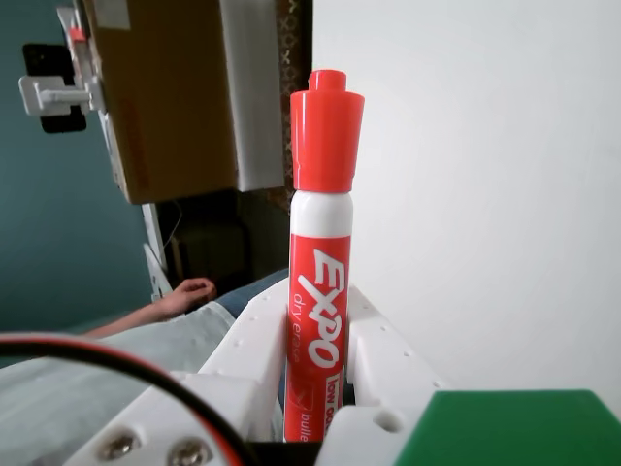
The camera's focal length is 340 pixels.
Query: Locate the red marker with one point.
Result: column 318, row 263
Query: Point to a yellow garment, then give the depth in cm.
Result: Not in frame
